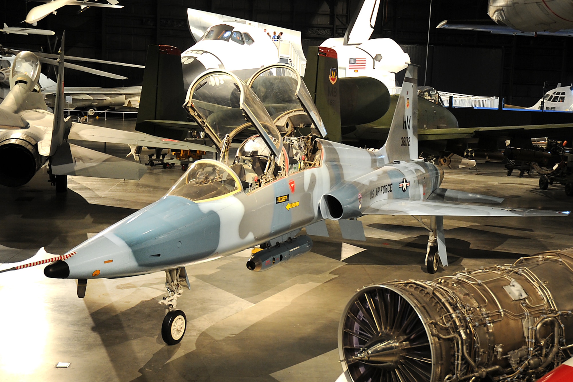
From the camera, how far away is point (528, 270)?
9.48 feet

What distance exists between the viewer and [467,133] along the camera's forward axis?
485 inches

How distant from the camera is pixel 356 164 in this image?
7.31 metres

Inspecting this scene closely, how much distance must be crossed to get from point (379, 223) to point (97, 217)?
571 cm

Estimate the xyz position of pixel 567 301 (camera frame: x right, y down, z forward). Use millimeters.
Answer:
(1580, 618, 2764)

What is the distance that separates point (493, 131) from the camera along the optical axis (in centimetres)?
1163

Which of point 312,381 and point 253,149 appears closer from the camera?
point 312,381

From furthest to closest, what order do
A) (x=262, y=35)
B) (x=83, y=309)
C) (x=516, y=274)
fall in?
1. (x=262, y=35)
2. (x=83, y=309)
3. (x=516, y=274)

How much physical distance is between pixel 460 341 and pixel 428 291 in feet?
0.98

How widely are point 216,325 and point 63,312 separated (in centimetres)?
171

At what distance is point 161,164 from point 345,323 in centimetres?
1544

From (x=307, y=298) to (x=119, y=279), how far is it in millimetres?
2495

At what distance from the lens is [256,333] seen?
4977mm

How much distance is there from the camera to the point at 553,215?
19.9 ft

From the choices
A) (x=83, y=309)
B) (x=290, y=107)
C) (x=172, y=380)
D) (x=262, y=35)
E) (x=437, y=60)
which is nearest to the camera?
(x=172, y=380)

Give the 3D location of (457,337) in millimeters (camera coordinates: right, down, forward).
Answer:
(810, 692, 2326)

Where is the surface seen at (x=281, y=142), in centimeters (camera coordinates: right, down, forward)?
(-6, -56, 573)

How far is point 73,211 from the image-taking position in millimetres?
10148

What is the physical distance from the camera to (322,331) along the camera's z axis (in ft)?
16.7

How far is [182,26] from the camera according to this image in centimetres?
3550

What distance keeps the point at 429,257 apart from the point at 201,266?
10.8ft

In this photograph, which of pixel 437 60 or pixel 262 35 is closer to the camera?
pixel 262 35

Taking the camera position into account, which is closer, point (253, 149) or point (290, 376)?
point (290, 376)
